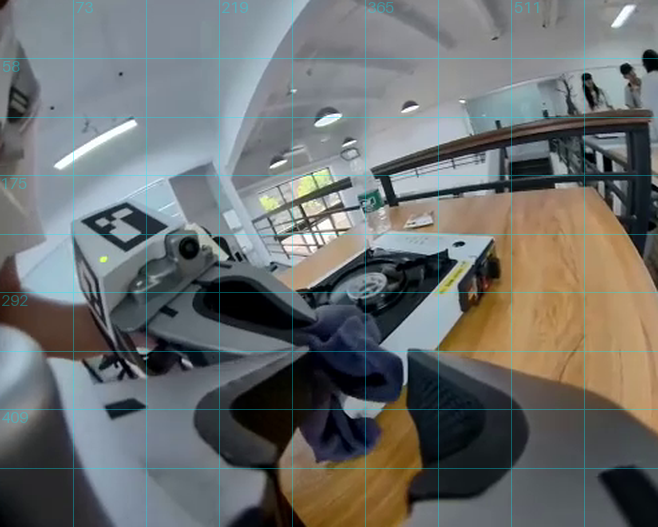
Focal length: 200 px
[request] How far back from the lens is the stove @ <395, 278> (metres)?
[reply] 0.30 m
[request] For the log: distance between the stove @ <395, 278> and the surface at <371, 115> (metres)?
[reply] 7.27 m
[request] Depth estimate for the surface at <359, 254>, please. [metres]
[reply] 0.43 m
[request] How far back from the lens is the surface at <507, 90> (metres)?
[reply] 2.79 m
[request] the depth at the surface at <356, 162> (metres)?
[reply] 0.66 m
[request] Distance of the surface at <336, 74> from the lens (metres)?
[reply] 3.32 m
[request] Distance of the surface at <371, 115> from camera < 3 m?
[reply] nope
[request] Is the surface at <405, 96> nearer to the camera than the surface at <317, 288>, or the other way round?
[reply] the surface at <317, 288>
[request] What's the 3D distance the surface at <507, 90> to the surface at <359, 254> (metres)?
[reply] 6.57 m
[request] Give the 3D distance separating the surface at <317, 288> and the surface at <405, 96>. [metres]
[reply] 6.76 m
